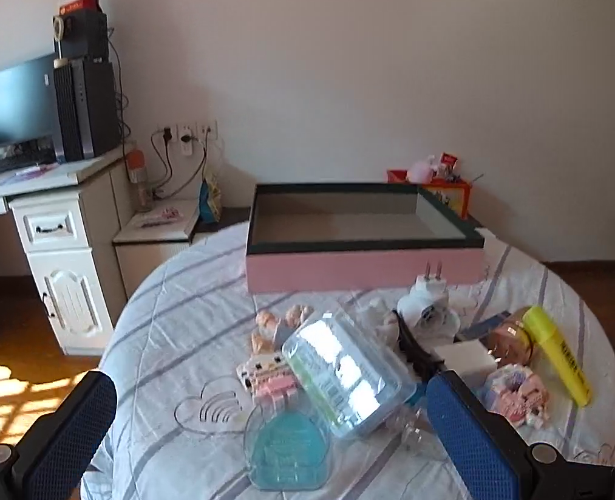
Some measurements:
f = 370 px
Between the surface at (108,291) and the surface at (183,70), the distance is ninety-four centimetres.
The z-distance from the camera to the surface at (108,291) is one hundred twenty centimetres.
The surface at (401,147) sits one hundred fifty-nine centimetres from the camera.
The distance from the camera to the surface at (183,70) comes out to one hundred thirty-six centimetres.
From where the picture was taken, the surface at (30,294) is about one hundred sixty-three centimetres away.
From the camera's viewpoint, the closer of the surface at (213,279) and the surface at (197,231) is the surface at (213,279).
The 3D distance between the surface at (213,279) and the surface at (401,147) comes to one hundred thirty-seven centimetres.
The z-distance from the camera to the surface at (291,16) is one hundred thirty-two centimetres.
